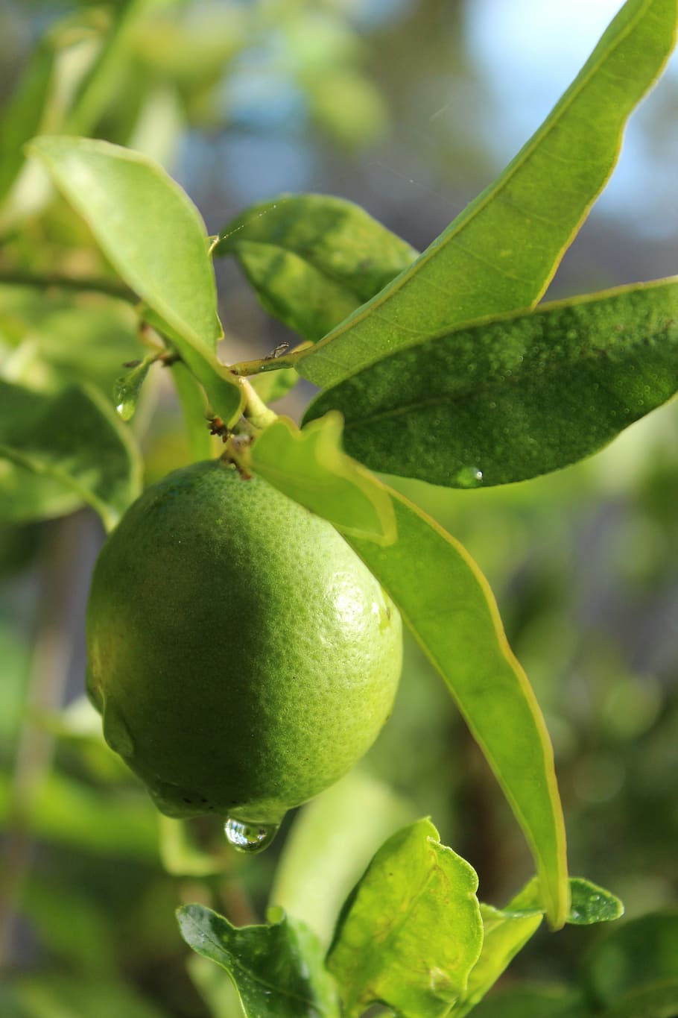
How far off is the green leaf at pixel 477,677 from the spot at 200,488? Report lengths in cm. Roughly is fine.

6 centimetres

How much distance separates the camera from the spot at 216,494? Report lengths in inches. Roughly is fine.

10 inches

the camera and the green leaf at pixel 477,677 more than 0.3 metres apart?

no

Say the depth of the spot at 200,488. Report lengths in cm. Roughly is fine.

24 centimetres

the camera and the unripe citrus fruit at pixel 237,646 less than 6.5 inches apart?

no

